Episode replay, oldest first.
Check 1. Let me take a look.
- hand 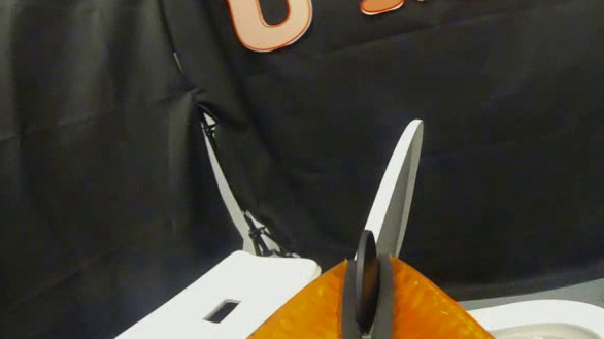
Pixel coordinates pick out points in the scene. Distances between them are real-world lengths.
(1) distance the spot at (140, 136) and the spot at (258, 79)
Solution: approx 0.486 metres
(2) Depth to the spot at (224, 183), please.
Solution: 1.386 metres or so.
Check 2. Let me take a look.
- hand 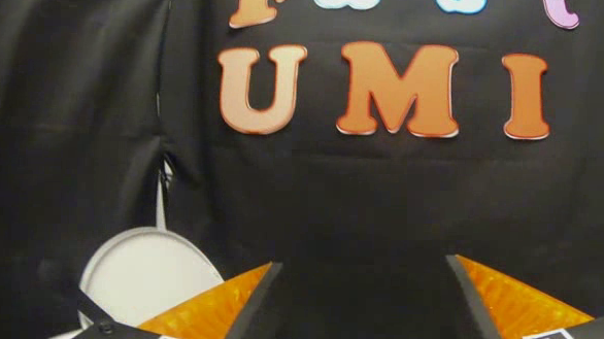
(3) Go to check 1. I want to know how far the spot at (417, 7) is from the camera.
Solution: Roughly 0.835 metres from the viewpoint.
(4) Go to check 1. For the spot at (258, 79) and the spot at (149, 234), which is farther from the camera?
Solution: The spot at (258, 79) is the farther one.
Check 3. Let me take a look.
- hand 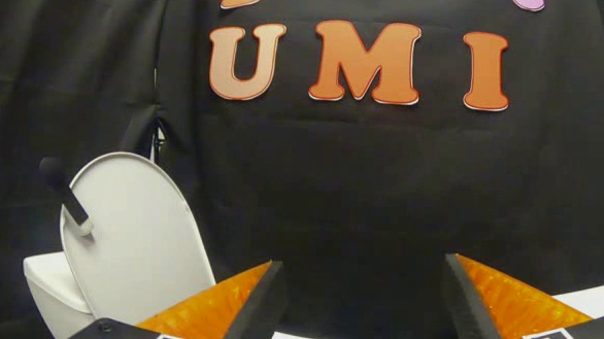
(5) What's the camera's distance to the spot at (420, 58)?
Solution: Its depth is about 1.097 metres.
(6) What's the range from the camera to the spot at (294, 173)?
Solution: Roughly 1.265 metres from the viewpoint.
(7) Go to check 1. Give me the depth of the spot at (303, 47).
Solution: It's about 1.056 metres away.
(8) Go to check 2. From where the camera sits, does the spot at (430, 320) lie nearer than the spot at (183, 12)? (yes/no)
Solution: yes
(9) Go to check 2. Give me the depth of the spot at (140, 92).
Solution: I'd say 1.194 metres.
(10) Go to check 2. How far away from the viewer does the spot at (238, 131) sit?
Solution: 1.216 metres, roughly.
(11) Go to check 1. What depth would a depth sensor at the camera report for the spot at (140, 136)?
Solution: I'd say 1.047 metres.
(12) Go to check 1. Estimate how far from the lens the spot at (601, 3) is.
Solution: 0.581 metres from the camera.
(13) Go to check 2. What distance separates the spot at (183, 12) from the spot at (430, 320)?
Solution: Just about 1.686 metres.
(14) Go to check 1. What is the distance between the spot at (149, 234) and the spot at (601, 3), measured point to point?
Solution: 1.630 metres
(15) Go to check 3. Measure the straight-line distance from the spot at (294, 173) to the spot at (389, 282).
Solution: roughly 0.603 metres
